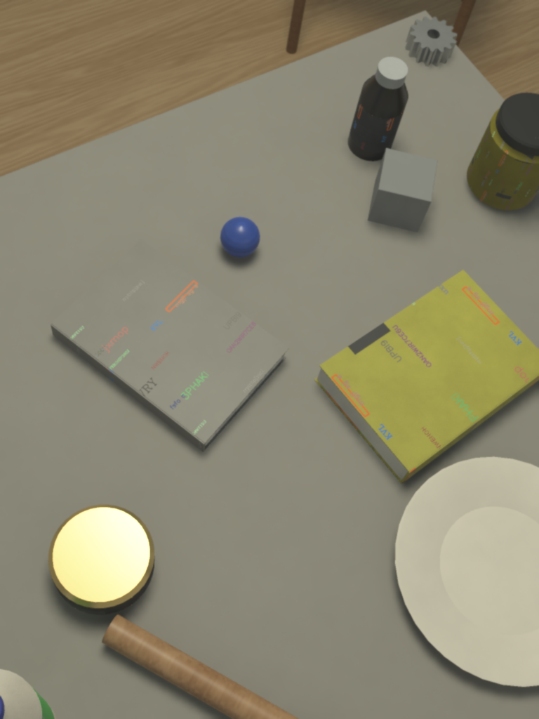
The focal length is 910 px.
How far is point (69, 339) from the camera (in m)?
0.84
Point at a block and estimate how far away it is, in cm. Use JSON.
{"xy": [403, 190], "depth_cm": 91.0}
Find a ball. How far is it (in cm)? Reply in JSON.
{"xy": [240, 236], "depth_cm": 88.6}
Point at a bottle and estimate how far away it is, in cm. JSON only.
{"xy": [379, 110], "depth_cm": 92.3}
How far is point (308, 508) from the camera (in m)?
0.81
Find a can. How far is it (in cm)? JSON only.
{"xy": [102, 559], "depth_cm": 73.4}
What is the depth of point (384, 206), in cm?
93.0
